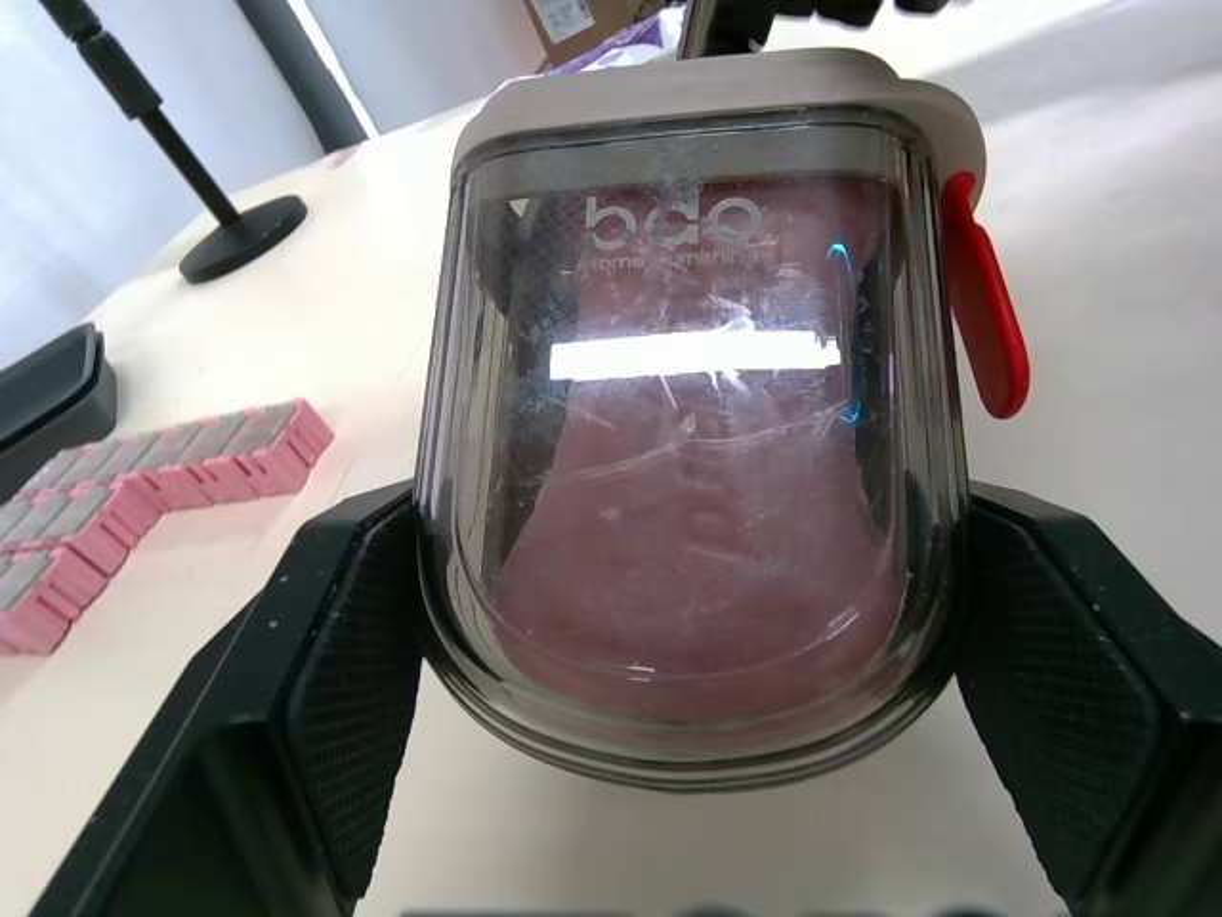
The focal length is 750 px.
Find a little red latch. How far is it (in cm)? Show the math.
Pixel: (982, 306)
Opposite edges: (945, 183), (1014, 414)
Size in pixels = sqrt((1014 - 945)**2 + (414 - 183)**2) = 241 px
Real size ~ 3.2 cm
Depth = focal length * real size / size in pixels = 750 * 3.2 / 241 = 10.0 cm
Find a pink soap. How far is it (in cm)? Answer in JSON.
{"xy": [697, 574], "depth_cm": 8.1}
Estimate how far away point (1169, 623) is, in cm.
6.2
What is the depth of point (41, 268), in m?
0.635
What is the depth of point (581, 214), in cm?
9.5
